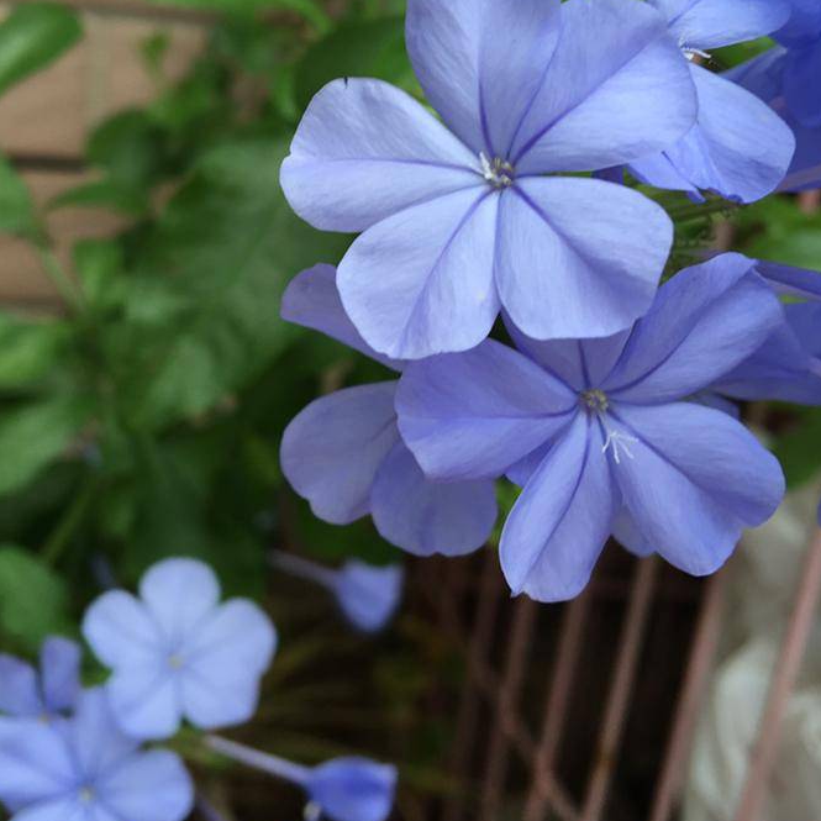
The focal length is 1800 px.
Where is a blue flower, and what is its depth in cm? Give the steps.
Position in the image: (495, 163)
Edges: (358, 331), (637, 4)
Apparent size = √((637 - 358)² + (331 - 4)²) = 430 px
Actual size ≈ 2.9 cm
Depth = focal length · actual size / apparent size = 1800 · 2.9 / 430 = 12.1 cm
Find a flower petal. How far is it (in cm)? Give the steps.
Position in the image: (578, 256)
Edges: (495, 268), (670, 241)
Apparent size = √((670 - 495)² + (268 - 241)²) = 177 px
Actual size ≈ 1.2 cm
Depth = focal length · actual size / apparent size = 1800 · 1.2 / 177 = 12.2 cm
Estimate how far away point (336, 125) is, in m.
0.12
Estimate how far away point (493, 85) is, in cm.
12.4
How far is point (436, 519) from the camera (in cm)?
13.4
